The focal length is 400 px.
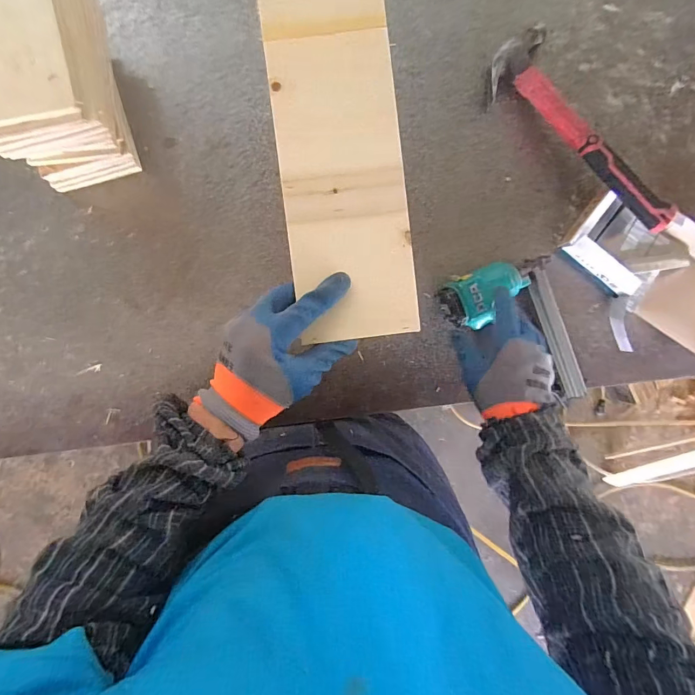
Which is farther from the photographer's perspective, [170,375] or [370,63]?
[170,375]

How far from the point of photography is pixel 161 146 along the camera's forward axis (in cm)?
53.5

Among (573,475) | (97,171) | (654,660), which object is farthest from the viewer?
(97,171)

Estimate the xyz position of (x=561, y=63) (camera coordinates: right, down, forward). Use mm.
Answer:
(310, -416, 592)

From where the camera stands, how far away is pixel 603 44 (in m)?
0.596

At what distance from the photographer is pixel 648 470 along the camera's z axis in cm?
148.4

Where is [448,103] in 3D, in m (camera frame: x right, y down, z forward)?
(0.143, -0.352, 0.573)

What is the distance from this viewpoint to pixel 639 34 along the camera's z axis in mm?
603

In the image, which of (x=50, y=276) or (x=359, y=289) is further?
(x=50, y=276)

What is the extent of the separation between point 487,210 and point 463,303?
153 mm

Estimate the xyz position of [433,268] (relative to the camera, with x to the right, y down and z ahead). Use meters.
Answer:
(0.120, -0.115, 0.577)

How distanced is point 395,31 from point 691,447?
1.611 m

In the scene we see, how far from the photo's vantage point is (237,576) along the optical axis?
28.7 centimetres

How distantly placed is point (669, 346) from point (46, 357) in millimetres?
902

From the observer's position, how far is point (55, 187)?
0.496 metres

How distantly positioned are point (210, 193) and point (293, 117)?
23.0cm

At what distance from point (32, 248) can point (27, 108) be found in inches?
8.88

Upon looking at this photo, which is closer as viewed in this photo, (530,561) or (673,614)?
(673,614)

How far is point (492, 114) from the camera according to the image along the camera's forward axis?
1.916 feet

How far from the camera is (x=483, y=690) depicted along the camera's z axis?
0.757ft

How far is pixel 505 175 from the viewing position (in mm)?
588

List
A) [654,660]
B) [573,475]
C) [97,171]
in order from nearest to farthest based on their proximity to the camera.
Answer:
[654,660]
[573,475]
[97,171]

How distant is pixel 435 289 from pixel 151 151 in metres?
0.450
